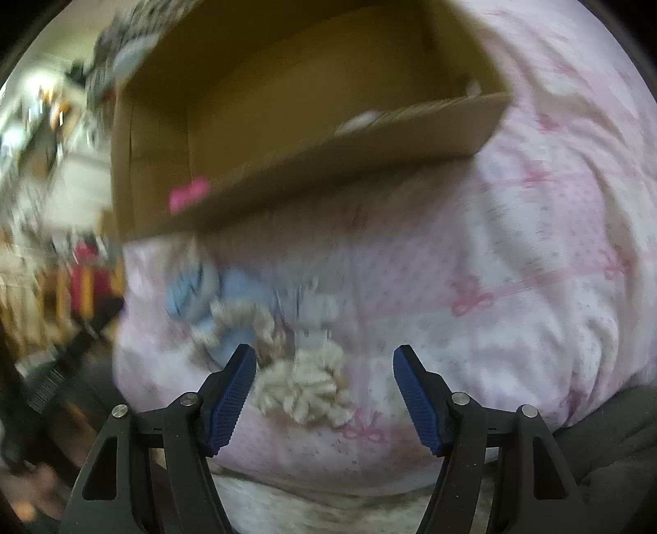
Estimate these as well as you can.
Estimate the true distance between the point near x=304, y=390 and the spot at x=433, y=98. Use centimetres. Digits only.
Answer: 20.9
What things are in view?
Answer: A cardboard box, a patterned pink and white cloth, some crumpled cream and blue items, and a black gripper with blue pads are in view, with a blurry cluttered background.
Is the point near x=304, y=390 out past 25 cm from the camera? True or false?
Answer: false
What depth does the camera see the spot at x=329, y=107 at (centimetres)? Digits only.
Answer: 16.5
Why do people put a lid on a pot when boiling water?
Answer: A lid keeps the heat in so the water boils faster.
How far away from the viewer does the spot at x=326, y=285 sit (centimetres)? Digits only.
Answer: 16.7
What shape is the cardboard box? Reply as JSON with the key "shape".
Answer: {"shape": "rectangular"}
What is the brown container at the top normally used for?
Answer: It is normally used for storing or carrying things.
